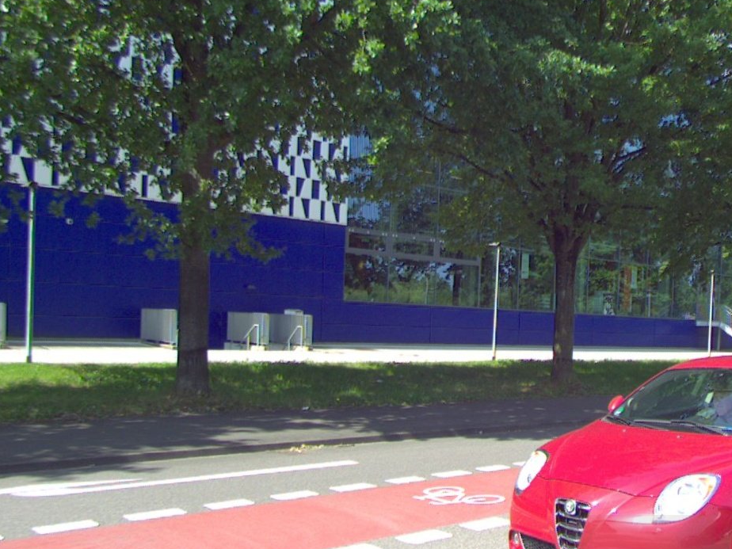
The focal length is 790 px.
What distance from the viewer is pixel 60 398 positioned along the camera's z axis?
1383 cm

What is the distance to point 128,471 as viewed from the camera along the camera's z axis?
29.4 feet

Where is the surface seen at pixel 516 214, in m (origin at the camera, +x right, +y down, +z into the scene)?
(3.59, -1.36, 18.53)

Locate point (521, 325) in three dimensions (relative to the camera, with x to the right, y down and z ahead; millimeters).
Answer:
(7779, 2432, 38563)

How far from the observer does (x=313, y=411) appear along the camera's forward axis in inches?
559

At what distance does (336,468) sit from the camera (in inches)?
358

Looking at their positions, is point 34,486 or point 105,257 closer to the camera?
point 34,486

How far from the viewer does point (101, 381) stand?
55.6ft

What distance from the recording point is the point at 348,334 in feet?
107

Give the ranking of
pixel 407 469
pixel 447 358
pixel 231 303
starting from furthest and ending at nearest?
pixel 231 303 > pixel 447 358 > pixel 407 469

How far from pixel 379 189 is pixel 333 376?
18.0ft

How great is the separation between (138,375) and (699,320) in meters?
39.2

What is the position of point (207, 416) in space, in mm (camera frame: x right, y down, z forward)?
(-2557, 2238, 12973)

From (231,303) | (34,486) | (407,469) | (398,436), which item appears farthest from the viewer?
(231,303)

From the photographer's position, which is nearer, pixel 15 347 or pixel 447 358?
pixel 15 347

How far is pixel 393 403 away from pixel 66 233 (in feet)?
50.4

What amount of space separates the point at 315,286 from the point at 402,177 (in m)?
10.6

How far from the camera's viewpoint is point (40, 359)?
20187 millimetres

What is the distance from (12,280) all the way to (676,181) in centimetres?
2041

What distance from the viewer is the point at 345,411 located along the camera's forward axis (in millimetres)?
14373

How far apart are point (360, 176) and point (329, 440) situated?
11.7 meters

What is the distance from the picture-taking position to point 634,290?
5843 cm
